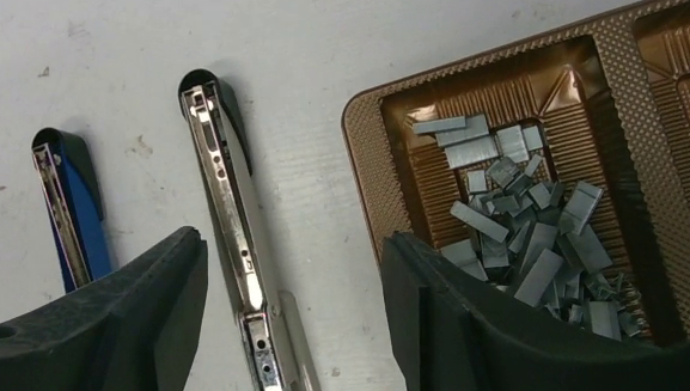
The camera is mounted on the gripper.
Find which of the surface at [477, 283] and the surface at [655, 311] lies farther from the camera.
surface at [655, 311]

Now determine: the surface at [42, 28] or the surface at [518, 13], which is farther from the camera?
surface at [42, 28]

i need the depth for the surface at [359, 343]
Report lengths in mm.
302

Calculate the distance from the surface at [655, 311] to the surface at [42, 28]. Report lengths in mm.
406

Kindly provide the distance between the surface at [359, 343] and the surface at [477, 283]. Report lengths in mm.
212

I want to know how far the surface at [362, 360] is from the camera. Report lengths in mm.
302

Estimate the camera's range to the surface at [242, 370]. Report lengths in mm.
320

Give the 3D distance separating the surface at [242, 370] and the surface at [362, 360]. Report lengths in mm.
77

